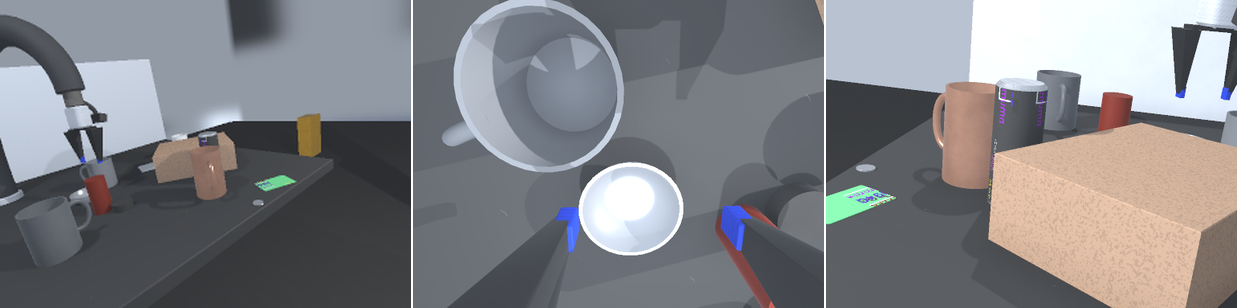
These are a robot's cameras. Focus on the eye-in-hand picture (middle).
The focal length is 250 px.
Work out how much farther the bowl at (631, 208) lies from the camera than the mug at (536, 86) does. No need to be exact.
32 millimeters

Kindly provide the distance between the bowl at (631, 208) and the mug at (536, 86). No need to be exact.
132 millimeters

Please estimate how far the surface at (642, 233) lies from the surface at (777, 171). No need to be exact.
133 millimeters

